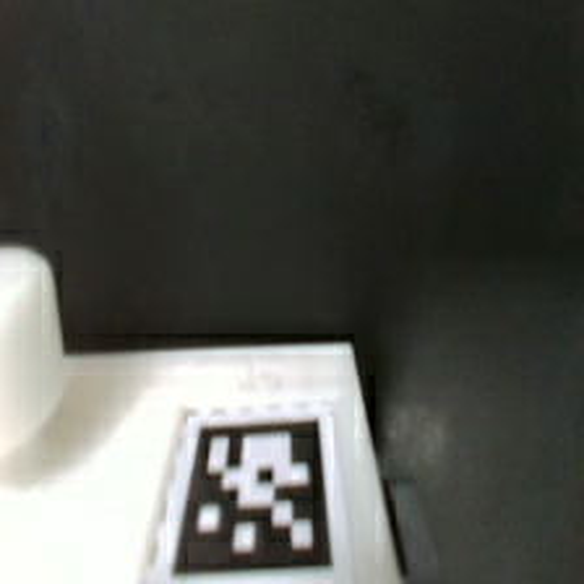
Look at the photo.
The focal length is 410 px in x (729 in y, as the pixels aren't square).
Prompt: Estimate the camera's range to the point at (554, 129). Report lengths in m. Roughly is fine.
Response: 0.08

Prompt: how far away is the point at (410, 32) from the camera in this shot
Report lengths in m. Roughly is fine.
Response: 0.08

Prompt: What depth does the camera see the point at (116, 175) at? Report lengths in m. Roughly is fine.
Response: 0.08

Prompt: For this image, determine the depth of the point at (196, 295). Report lengths in m. Roughly is fine.
Response: 0.09

Prompt: Tell me how far into the scene the point at (40, 53) sits, measured from the camera. Report lengths in m. Roughly is fine.
Response: 0.08

Prompt: Distance, the point at (410, 32) to the point at (116, 175)? Report lengths in m. Roughly is fine.
Response: 0.06

